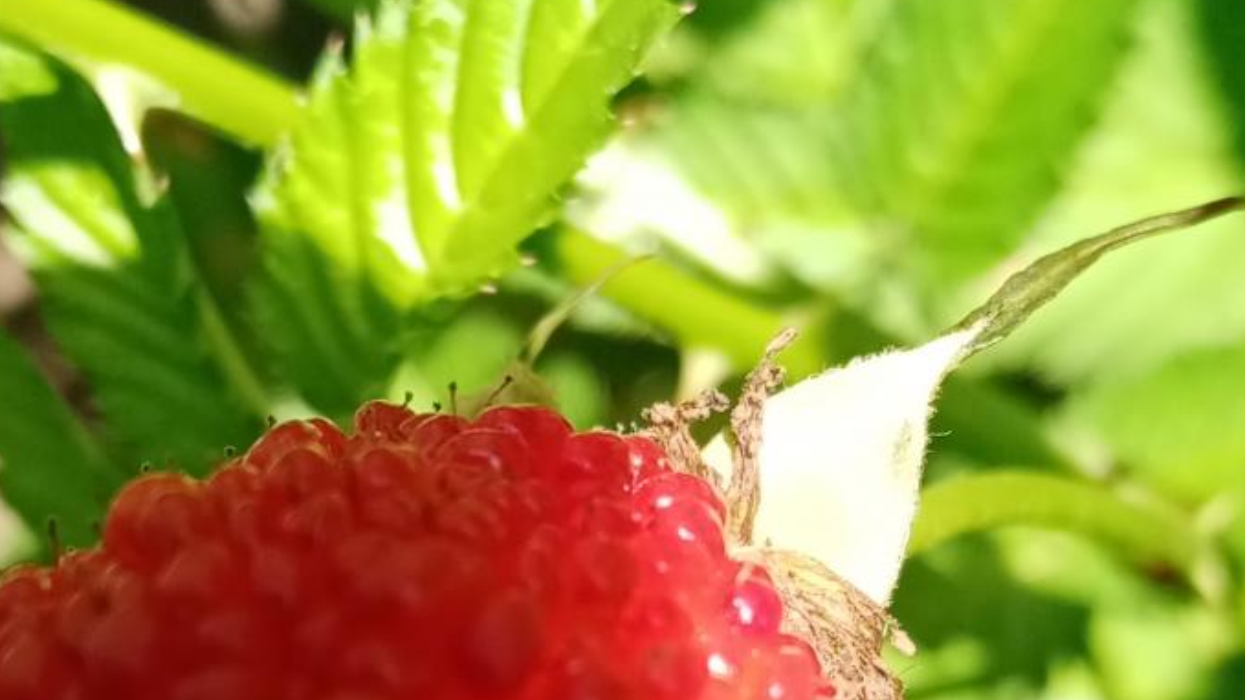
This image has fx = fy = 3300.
**Question:** Let me know the depth of the papery white sepal @ (884, 422). A rough figure will do.
**Answer:** The papery white sepal @ (884, 422) sits about 7 cm away.

**Question:** ok so pixel (395, 149) and pixel (686, 105), which one is further away from the camera in this shot
**Answer:** It would be pixel (686, 105).

**Question:** What's the distance to pixel (411, 120) from the camera position? A rough figure will do.
**Answer:** 7 cm.

**Question:** distance camera pixel (274, 579)
A rough figure will do.
**Answer:** Looks like 6 cm.

